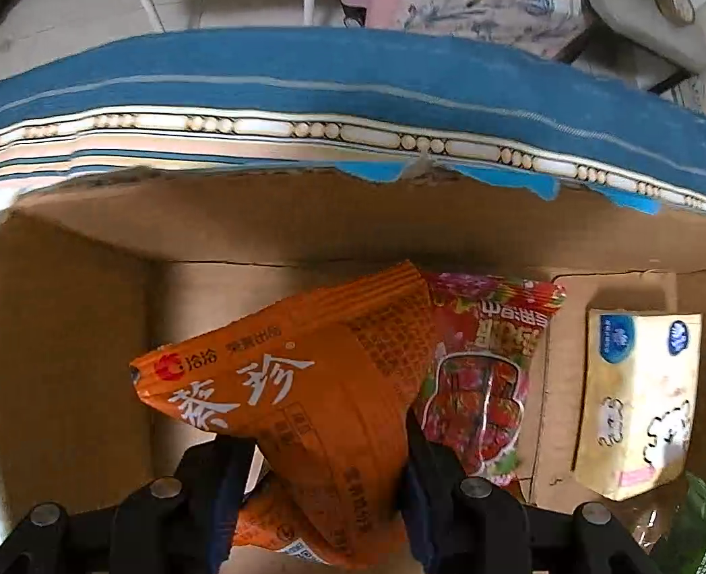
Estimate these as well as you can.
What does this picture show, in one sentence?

It shows a black gripper grasping an orange packet over a cardboard box that holds a few other colourful packages.

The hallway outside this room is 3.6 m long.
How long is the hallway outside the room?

3.6 m

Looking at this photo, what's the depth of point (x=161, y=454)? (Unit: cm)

17 cm

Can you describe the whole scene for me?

A black gripper holds an orange packet with white Chinese writing over an open cardboard box. Inside the box are a shiny red packet, a pale yellow pack with blue marks and a cartoon drawing, and part of something green at the lower right. Beyond the box is a blue fabric with a cream patterned border.

